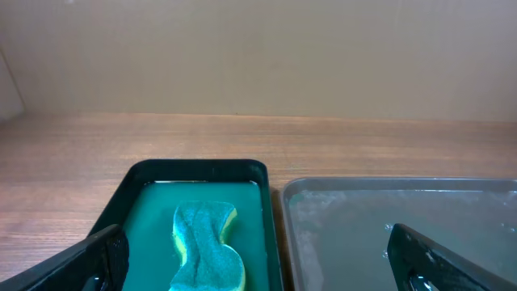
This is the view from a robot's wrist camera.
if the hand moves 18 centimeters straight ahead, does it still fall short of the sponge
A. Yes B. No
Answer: B.
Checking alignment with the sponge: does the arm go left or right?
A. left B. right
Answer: A.
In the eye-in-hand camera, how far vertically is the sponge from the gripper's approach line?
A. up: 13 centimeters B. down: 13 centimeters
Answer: B.
